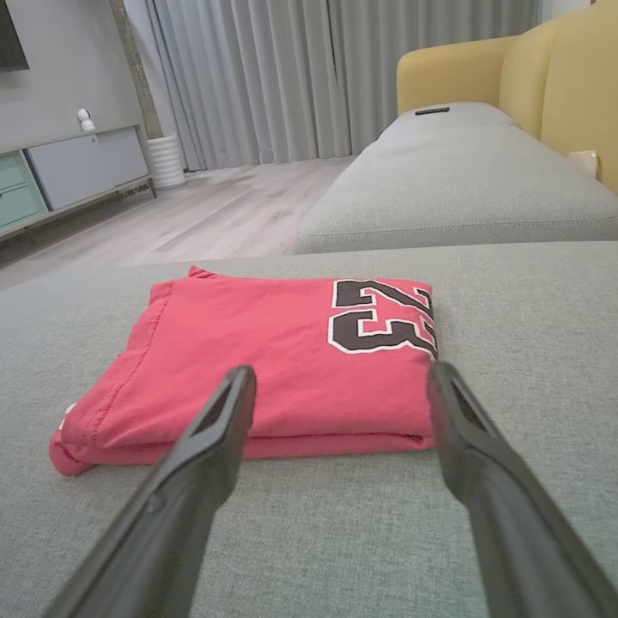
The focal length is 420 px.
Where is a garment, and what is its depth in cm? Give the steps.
Position in the image: (282, 360)
Endpoints: (105, 373), (436, 348)
Size in pixels = √((436 - 105)² + (373 - 348)²) = 332 px
Physical size ≈ 19.6 cm
Distance = focal length × physical size / size in pixels = 420 × 19.6 / 332 = 24.8 cm
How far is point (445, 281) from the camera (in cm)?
35.5
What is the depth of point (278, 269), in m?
0.450
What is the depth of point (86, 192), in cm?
243.7
